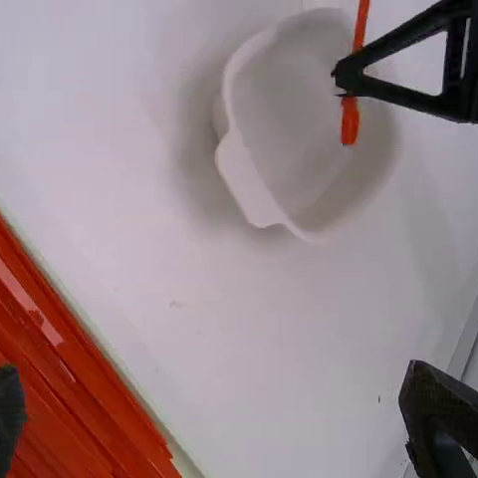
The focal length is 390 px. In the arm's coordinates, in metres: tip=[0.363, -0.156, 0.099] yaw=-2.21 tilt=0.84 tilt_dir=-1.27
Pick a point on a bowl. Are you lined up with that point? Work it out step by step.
Bowl: pixel (263, 190)
Going straight down, the gripper lands at: (80, 350)
Offset right in the picture: about 0.096 m
Offset up in the picture: about 0.091 m
Picture right, in the arm's axes = (cos(yaw), sin(yaw)) = (cos(-2.21), sin(-2.21)) = (-0.597, -0.803)
Picture up, in the arm's axes = (-sin(yaw), cos(yaw)) = (0.803, -0.597)
Move = offset right * picture right + offset up * picture up = 0.096 * (-0.597, -0.803) + 0.091 * (0.803, -0.597) = (0.016, -0.131) m
New position = tip + move = (0.363, -0.156) + (0.016, -0.131) = (0.379, -0.287) m
Distance to move = sqrt(0.016^2 + (-0.131)^2) = 0.132 m
Lined up (within 0.02 m)? 0.132 >= 0.02, so no
